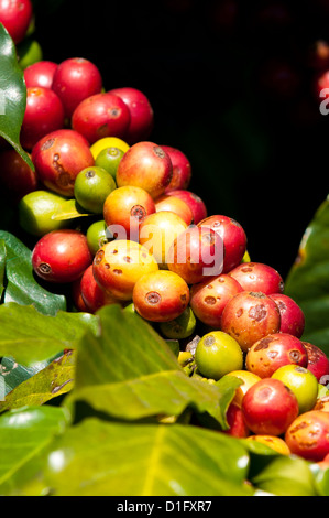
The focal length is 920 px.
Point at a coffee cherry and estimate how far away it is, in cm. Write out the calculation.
Pixel: (122, 267)
Endpoints: (97, 282), (147, 250)
Span in pixels = √((147 - 97)² + (282 - 250)²) = 59 px
True span ≈ 1.4 cm
Depth = focal length · true span / span in pixels = 920 · 1.4 / 59 = 21.8 cm
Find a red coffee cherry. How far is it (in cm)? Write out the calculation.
Pixel: (61, 160)
Endpoints: (52, 190), (70, 130)
Span in pixels = √((70 - 52)² + (190 - 130)²) = 63 px
True span ≈ 1.6 cm
Depth = focal length · true span / span in pixels = 920 · 1.6 / 63 = 23.4 cm
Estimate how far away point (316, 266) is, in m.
0.20
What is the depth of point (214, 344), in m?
0.21
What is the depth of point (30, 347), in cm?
18.9
